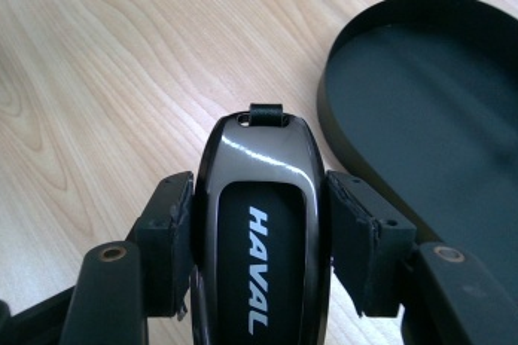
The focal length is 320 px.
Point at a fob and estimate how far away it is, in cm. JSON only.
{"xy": [259, 278], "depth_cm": 8.6}
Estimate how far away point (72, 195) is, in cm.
22.8
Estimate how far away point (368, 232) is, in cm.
7.2
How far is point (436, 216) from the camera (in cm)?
21.5
